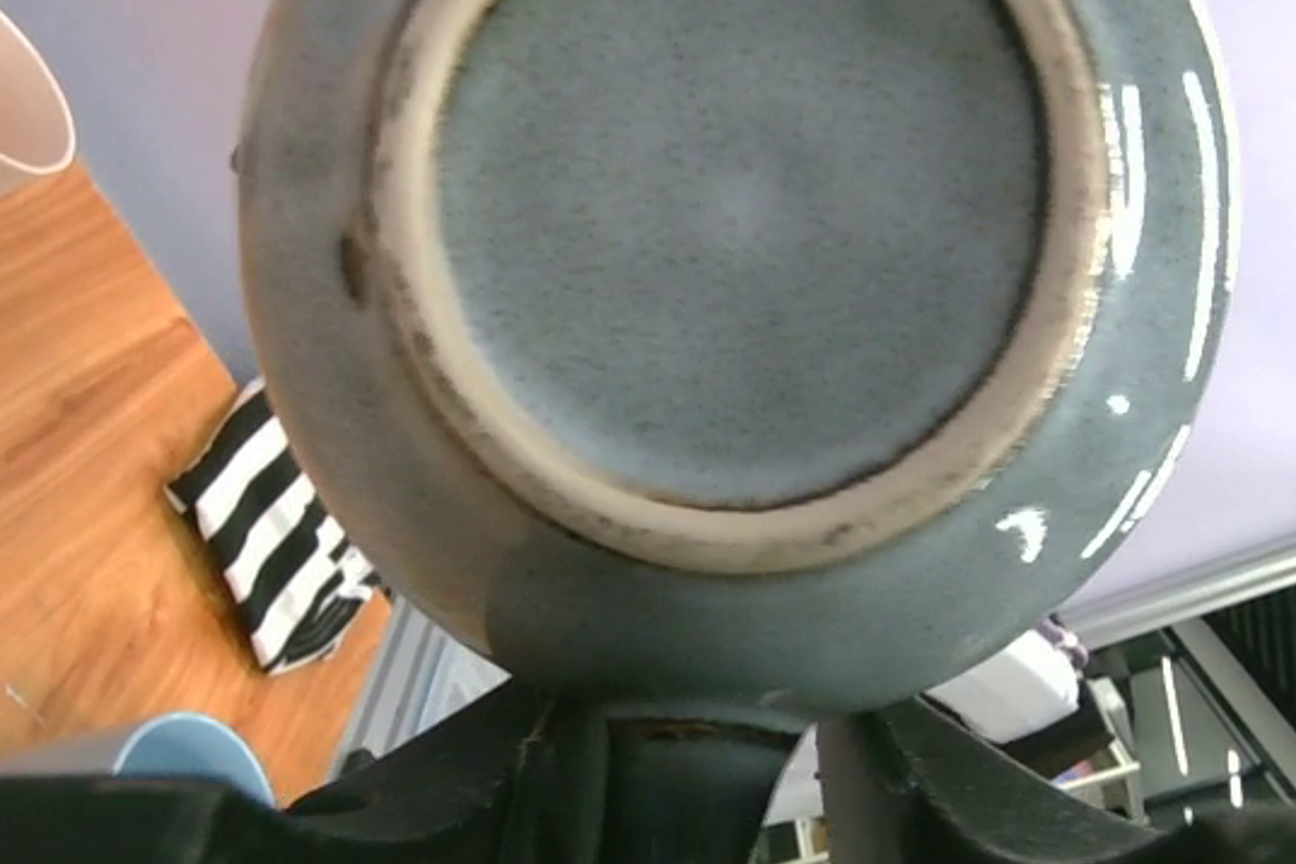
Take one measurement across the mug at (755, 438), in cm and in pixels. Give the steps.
True size ≈ 7.4 cm
Edges: (290, 438), (1186, 438)
Size in pixels = 1186 - 290 = 896 px
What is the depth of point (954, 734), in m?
0.10
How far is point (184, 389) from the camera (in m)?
0.59
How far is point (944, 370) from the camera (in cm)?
6.8
